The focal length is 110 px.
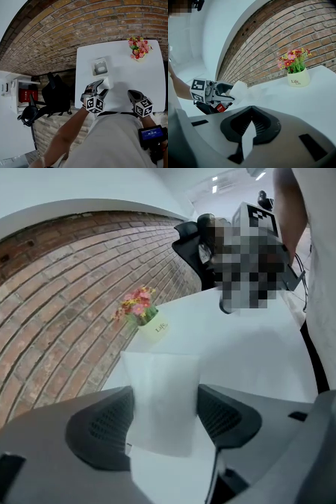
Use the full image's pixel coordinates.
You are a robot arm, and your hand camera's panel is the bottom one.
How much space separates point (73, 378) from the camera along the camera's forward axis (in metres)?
0.320

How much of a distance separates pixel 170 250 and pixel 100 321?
1.121 metres

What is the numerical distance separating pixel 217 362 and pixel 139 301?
0.274 meters

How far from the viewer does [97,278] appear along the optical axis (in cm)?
43.2

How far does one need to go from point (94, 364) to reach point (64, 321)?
197mm

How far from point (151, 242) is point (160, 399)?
3.713 ft

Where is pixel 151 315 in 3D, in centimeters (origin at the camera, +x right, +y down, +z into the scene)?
(-5.8, -7.4, 39.6)

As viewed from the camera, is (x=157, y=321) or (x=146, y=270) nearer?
(x=157, y=321)

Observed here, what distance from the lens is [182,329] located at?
387mm

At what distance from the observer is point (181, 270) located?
1.199 meters

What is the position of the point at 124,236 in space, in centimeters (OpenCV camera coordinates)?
(-28.8, -65.2, 56.2)

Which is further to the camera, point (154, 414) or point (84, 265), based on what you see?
point (84, 265)

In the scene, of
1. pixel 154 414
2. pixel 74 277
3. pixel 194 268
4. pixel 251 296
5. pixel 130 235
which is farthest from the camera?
pixel 194 268

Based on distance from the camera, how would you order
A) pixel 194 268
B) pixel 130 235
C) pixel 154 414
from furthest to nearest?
pixel 194 268
pixel 130 235
pixel 154 414

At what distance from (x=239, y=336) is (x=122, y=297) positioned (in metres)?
0.538

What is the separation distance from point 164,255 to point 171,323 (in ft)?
2.890

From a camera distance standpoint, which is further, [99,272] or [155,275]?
[155,275]

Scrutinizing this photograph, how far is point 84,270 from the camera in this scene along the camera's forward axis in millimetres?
377

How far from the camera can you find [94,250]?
16.13 inches

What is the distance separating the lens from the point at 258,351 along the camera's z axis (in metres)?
0.203

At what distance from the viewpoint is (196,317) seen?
1.284 feet

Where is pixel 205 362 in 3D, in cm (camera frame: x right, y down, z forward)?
(8.9, 6.5, 25.6)

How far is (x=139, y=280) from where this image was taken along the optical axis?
644 millimetres
